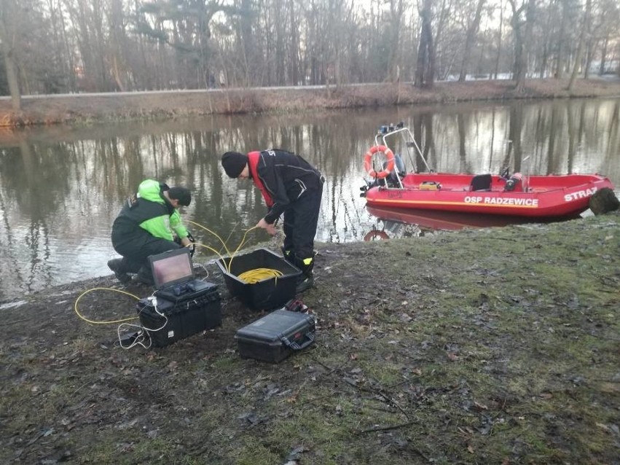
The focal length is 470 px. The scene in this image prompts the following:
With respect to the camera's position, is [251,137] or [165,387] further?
[251,137]

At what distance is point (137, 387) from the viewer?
3.47m

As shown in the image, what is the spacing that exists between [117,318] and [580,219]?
23.1ft

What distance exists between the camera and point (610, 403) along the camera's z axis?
2.91 metres

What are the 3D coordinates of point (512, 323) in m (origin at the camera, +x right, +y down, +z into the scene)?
(1.70, 0.76, 3.97)

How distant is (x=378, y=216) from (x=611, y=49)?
56880mm

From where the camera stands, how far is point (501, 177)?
425 inches

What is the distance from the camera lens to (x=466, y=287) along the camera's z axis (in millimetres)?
4768

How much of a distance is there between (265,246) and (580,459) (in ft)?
18.2

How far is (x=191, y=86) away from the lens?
4201 cm

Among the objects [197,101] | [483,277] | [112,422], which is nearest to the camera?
[112,422]

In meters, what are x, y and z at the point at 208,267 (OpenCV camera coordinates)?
(-1.29, 0.45, 5.97)

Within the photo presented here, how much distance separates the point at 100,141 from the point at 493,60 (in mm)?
42875

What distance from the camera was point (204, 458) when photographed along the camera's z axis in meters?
2.73

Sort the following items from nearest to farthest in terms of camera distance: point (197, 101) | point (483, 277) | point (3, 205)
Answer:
point (483, 277)
point (3, 205)
point (197, 101)

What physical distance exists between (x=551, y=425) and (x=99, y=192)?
42.8ft

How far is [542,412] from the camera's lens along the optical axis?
9.45ft

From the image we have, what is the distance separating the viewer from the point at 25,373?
12.3ft

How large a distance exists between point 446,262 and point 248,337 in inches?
117

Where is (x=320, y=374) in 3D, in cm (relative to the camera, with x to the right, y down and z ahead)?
(7, 103, 343)

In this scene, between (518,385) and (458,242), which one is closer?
(518,385)

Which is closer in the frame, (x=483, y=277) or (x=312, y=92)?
(x=483, y=277)

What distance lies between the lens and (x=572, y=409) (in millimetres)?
2881
